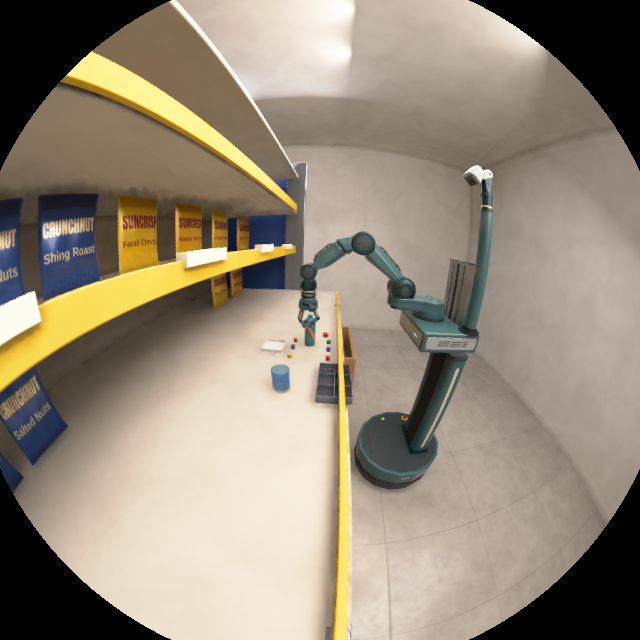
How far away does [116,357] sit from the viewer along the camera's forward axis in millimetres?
791

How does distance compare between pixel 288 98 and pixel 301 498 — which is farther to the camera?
pixel 288 98

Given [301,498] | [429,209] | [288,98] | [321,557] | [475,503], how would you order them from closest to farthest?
[321,557]
[301,498]
[475,503]
[288,98]
[429,209]

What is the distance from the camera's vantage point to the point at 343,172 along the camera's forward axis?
8.467 ft

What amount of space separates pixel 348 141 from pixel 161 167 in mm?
2874

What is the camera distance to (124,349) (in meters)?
0.881

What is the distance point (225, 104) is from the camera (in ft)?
1.786

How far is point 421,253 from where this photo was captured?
2.920 meters

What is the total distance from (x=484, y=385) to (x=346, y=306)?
228.7cm

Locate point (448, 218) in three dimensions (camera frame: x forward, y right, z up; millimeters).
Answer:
(2673, 2034, 1606)

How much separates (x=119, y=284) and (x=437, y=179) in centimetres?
377.9

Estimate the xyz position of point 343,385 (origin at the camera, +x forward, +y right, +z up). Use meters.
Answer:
(0.732, 0.084, -0.234)

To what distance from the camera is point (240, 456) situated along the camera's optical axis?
0.467 metres

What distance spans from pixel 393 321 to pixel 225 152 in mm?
3263

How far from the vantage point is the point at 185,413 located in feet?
1.893

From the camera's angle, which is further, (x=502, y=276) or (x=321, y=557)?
(x=502, y=276)

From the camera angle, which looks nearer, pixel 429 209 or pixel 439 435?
pixel 439 435

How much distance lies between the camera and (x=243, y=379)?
2.630ft

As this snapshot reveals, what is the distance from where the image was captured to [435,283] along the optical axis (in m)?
3.063

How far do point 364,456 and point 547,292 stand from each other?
7.762 ft

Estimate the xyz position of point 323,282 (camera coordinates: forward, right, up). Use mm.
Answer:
(3191, 53, 569)

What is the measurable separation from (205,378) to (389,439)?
1078mm

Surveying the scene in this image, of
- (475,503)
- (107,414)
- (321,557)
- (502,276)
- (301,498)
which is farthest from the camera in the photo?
(502,276)
